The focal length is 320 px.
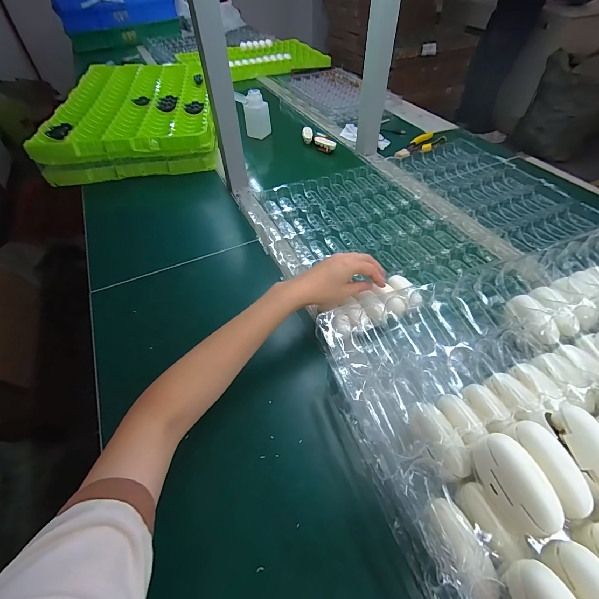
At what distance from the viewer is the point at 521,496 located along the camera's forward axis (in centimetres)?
23.2

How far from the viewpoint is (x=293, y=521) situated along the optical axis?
31.3 cm

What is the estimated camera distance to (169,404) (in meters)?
0.312

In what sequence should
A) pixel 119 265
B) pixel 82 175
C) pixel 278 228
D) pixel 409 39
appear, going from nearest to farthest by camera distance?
pixel 278 228
pixel 82 175
pixel 119 265
pixel 409 39

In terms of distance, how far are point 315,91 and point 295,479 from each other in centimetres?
112.0

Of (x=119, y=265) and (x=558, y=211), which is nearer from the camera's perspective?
(x=558, y=211)

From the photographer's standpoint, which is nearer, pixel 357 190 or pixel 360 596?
pixel 360 596

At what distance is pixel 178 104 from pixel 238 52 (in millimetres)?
838

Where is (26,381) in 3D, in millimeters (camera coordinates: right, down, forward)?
(-749, 224, 870)

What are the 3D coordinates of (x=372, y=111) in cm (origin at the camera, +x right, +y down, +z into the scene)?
(16.8, -43.2, 72.9)

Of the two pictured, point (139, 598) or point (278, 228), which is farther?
point (278, 228)

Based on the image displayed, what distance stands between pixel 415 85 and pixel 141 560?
2672mm

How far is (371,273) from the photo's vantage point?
420 millimetres

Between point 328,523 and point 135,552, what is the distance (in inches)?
7.14

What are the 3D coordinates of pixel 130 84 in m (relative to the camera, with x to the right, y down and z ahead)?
(-0.517, -0.658, 0.971)

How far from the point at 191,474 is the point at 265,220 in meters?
0.437

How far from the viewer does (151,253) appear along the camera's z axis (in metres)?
0.994

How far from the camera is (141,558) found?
205mm

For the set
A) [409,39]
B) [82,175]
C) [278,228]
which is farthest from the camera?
[409,39]

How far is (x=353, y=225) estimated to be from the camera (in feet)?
2.010

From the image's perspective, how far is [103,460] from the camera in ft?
0.881

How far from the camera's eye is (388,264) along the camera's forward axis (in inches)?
21.06

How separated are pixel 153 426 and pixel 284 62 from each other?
1510 millimetres
